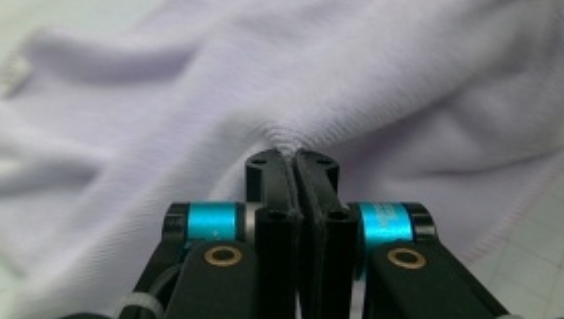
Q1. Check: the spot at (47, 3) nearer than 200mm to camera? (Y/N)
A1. N

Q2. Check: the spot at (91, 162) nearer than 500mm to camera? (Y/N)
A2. Y

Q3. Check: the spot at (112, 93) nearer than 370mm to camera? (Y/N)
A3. Y

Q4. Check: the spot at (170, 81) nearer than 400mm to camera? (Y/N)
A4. Y

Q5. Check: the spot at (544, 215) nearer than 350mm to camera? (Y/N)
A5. Y

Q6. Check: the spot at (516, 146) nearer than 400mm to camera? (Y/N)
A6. Y

